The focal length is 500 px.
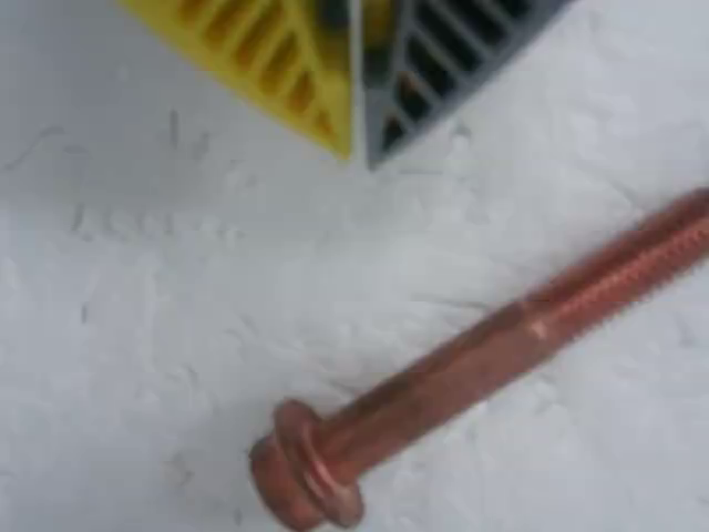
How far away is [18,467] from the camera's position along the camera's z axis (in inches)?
5.63

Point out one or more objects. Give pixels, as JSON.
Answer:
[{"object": "table", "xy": [134, 334]}, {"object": "loose bolt", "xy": [476, 367]}]

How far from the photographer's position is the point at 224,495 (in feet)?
0.46

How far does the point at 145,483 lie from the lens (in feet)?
0.47

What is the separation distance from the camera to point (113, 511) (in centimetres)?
14.0

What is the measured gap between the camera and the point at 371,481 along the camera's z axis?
0.463ft
